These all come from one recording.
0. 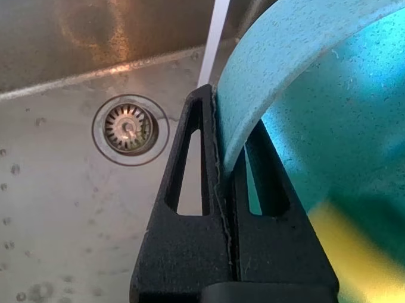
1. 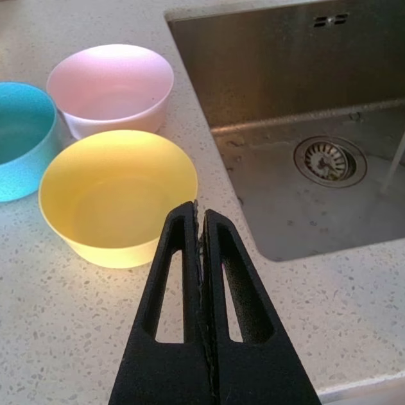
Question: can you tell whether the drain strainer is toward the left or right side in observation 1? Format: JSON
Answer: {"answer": "right"}

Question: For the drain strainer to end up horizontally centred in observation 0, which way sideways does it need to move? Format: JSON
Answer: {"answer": "right"}

